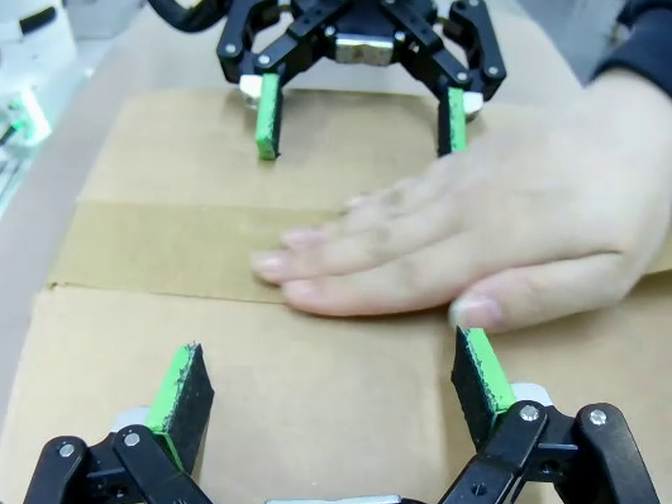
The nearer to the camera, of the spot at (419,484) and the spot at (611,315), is the spot at (419,484).
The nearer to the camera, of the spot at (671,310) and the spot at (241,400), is the spot at (241,400).
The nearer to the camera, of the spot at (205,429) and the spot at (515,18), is the spot at (205,429).
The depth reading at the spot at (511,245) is 15.0 cm.
